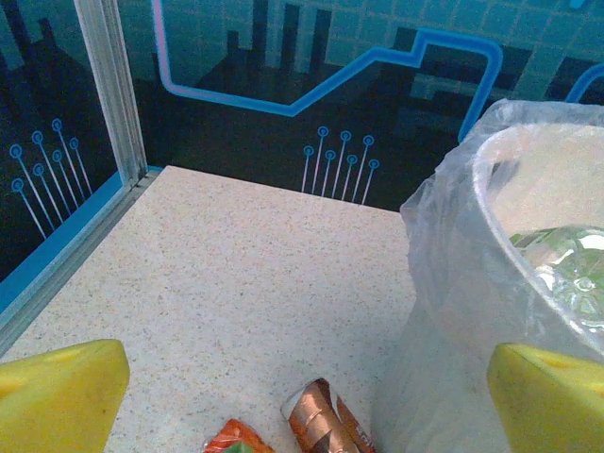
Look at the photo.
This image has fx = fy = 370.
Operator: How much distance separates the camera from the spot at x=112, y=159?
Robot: 647 millimeters
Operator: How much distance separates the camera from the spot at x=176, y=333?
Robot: 434 millimeters
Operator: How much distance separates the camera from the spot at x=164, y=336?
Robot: 430 millimeters
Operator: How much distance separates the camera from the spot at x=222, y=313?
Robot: 462 millimeters
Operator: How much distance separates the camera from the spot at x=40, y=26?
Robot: 447 millimeters
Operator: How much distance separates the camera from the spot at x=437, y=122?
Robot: 545 millimeters
